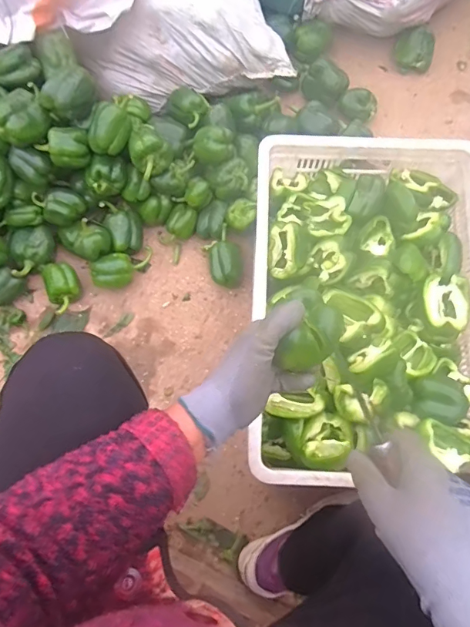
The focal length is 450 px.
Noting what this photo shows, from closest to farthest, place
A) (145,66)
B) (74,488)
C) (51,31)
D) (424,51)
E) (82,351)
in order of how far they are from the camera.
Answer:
(74,488) < (82,351) < (51,31) < (145,66) < (424,51)

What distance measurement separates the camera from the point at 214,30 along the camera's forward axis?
886 mm

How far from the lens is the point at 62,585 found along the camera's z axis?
0.327 metres

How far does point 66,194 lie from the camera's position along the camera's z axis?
910mm

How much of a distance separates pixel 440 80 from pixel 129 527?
47.19 inches

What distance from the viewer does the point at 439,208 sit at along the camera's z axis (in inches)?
29.99

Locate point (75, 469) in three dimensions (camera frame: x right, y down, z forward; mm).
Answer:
(-130, 126, 364)

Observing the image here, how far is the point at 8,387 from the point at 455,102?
1.151m

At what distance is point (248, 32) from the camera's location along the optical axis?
890 mm

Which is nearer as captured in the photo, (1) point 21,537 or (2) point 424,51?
(1) point 21,537

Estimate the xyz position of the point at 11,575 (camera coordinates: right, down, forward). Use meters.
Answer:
(-0.146, 0.171, 0.293)

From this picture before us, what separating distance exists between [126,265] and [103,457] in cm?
58.0

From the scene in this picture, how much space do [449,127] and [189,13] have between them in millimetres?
642

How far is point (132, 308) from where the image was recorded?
92.9 centimetres

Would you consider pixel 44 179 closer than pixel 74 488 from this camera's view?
No

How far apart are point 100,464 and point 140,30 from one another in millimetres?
853

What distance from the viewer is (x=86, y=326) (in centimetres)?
90.7

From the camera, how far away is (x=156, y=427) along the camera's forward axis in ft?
1.296

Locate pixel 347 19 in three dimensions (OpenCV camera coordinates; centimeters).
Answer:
(26.5, -69.0, 105.7)

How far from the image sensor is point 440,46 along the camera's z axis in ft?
3.695

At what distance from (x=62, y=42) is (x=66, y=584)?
89.0 cm

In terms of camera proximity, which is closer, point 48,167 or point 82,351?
point 82,351

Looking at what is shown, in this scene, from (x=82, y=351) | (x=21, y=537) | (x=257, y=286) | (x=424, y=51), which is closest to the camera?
(x=21, y=537)
